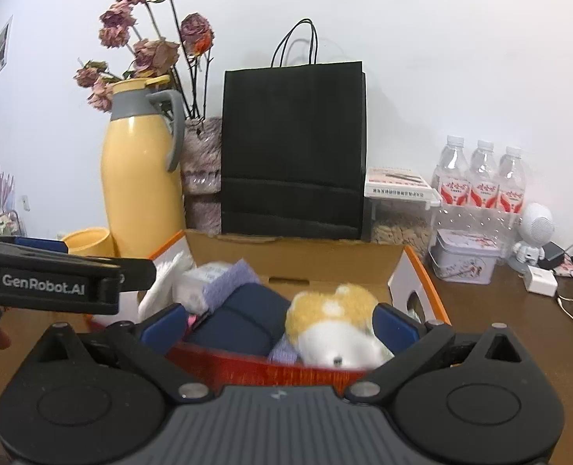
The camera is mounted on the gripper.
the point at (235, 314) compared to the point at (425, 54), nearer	the point at (235, 314)
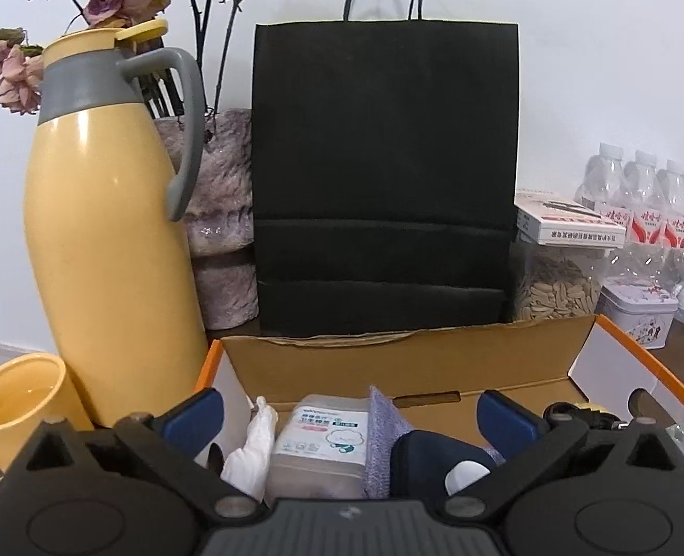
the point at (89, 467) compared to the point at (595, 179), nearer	the point at (89, 467)
